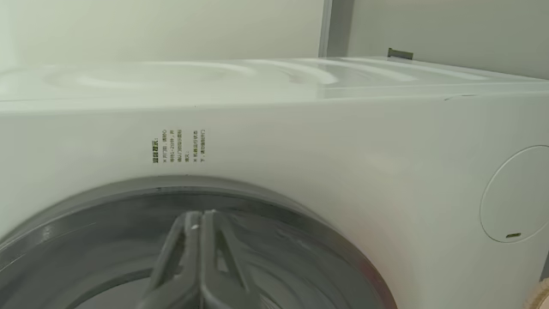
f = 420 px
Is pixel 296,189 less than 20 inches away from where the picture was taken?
Yes
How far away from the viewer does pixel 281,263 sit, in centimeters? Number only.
37.2
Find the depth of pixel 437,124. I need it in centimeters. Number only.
43.9
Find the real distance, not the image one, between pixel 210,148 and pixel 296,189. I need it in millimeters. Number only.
92
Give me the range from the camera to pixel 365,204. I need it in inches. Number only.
17.1
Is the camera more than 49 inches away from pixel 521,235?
No
